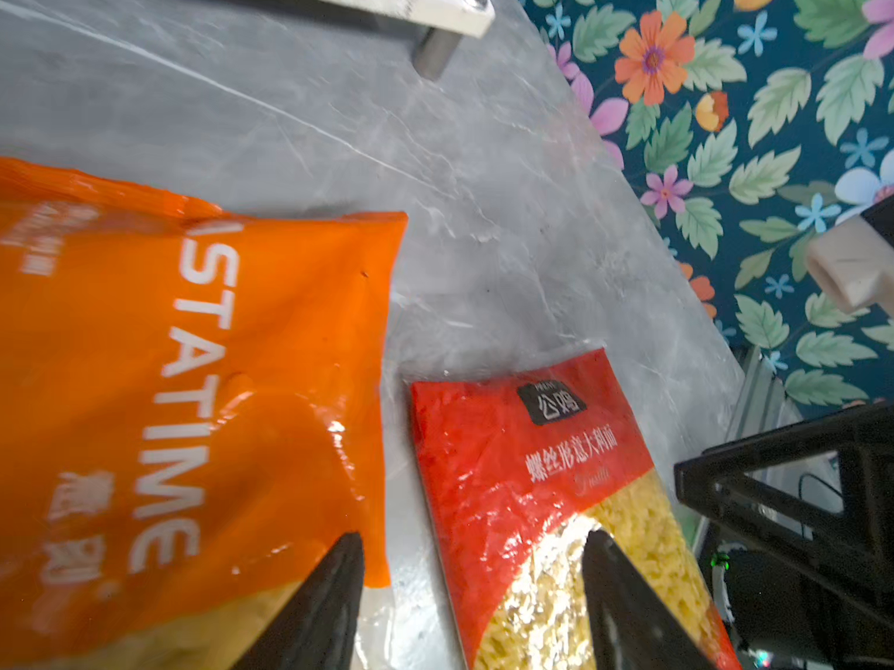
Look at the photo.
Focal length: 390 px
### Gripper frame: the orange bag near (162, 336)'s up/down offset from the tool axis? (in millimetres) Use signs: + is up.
29

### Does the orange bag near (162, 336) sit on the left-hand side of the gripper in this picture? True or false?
True.

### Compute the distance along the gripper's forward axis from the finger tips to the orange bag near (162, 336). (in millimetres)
49

